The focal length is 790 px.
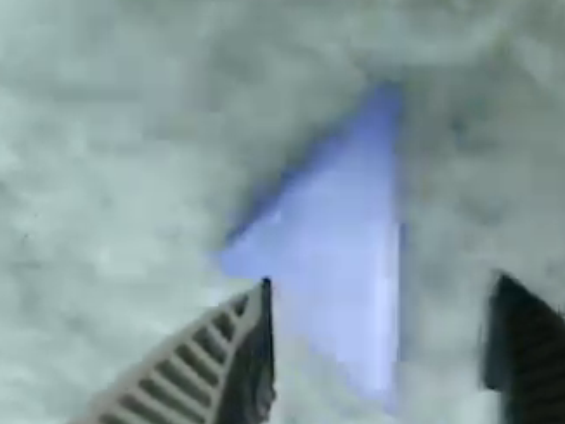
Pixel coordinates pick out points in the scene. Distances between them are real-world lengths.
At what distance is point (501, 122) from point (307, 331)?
2.10 inches

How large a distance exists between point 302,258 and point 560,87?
55mm

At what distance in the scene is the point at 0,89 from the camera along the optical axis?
143mm

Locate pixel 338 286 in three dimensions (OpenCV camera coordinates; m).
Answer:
(0.010, 0.014, 0.146)

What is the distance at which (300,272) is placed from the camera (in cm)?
14.5

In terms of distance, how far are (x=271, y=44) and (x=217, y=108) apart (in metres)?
0.015

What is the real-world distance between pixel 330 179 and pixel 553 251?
0.044 metres

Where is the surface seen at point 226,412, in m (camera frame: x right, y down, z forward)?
(-0.007, 0.025, 0.099)

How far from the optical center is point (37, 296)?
0.157m

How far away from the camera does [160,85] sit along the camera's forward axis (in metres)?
0.140

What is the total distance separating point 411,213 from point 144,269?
0.052 metres

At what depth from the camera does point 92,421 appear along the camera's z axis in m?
0.095

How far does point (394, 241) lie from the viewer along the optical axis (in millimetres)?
142

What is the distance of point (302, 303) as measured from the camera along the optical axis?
148 mm

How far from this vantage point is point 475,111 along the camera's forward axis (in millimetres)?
135

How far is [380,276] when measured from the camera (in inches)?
5.69

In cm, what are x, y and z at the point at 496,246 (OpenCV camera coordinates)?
(4.0, 0.6, 14.4)

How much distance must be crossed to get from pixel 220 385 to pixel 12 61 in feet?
0.242
